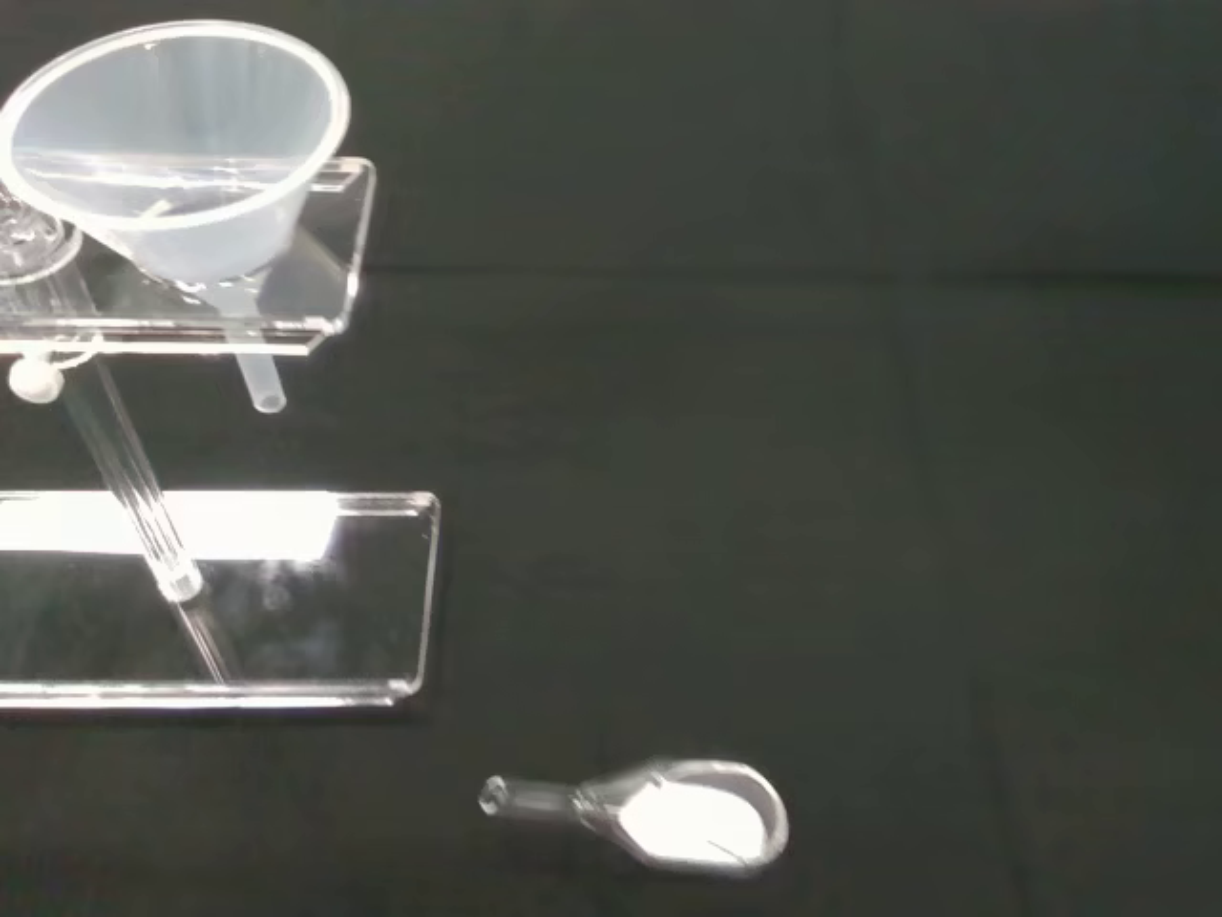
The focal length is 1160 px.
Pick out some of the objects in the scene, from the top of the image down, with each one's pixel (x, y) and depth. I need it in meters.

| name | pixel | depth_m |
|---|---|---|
| white plastic funnel | [193, 151] | 0.334 |
| clear glass tube | [92, 400] | 0.383 |
| clear acrylic stand | [130, 593] | 0.478 |
| clear glass tube | [518, 799] | 0.424 |
| clear plastic scoop | [711, 816] | 0.414 |

